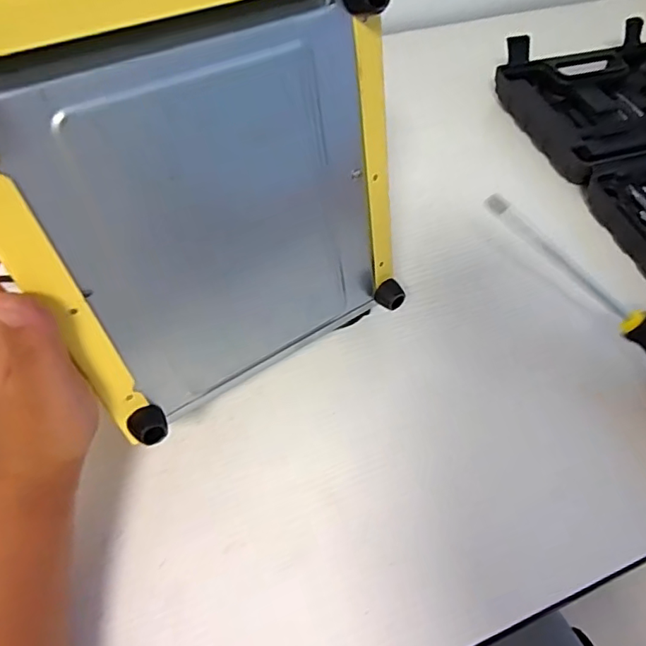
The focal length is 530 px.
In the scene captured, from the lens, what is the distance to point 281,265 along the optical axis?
305mm

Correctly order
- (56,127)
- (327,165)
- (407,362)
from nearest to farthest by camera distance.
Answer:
(56,127) < (327,165) < (407,362)

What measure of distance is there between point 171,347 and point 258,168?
101mm

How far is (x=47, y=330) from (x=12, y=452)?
6.7cm

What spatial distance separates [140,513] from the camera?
1.051ft

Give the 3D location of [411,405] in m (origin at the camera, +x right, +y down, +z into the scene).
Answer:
(0.066, 0.060, 0.371)

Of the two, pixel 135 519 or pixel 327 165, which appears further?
pixel 135 519

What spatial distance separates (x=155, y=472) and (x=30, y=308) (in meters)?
0.152

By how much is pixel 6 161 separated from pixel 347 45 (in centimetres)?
14.7

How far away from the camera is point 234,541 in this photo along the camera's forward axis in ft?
1.011

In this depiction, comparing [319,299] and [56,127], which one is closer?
[56,127]

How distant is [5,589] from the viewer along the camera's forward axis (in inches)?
9.36

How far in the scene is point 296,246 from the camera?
0.991 ft

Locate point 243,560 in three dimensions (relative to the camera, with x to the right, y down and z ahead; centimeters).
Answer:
(-4.3, 13.7, 30.3)

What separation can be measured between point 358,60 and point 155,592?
293 mm

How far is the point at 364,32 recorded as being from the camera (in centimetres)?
24.8

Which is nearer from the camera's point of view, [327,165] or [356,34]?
[356,34]

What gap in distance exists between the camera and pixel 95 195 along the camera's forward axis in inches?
8.90

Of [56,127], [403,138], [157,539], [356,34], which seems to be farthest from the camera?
[403,138]

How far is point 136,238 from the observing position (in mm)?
250

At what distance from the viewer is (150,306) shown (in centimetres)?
26.9

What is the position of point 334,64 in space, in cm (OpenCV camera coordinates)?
(0.7, -11.7, 24.9)

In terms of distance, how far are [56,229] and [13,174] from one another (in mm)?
25
